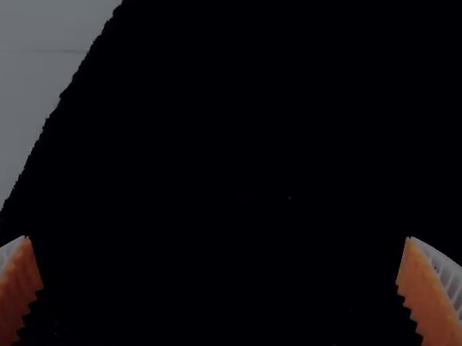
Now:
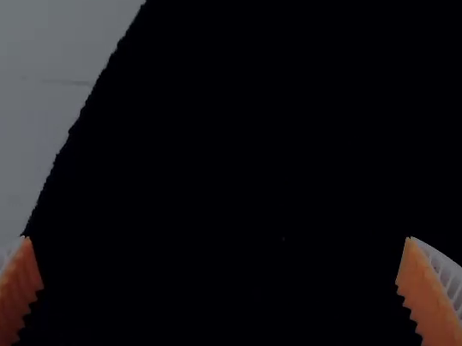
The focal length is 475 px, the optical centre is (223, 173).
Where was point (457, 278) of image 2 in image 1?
on the gripper
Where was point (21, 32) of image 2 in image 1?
[14, 5]
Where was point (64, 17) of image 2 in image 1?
out of view
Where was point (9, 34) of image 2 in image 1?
[2, 8]
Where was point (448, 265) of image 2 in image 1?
on the gripper
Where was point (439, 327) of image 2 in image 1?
on the gripper
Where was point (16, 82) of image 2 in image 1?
[9, 54]
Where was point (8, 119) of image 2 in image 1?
out of view
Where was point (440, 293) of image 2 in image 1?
on the gripper
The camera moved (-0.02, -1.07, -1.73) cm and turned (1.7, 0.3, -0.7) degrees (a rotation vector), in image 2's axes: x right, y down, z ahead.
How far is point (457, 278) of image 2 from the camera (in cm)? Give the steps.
Same point in image 1: it moves with the camera, so can't triangulate
Depth ≈ 11.0 cm
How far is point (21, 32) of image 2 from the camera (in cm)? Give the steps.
Same point in image 1: (14, 5)
Lens distortion: too large to triangulate
Depth ≈ 35.3 cm
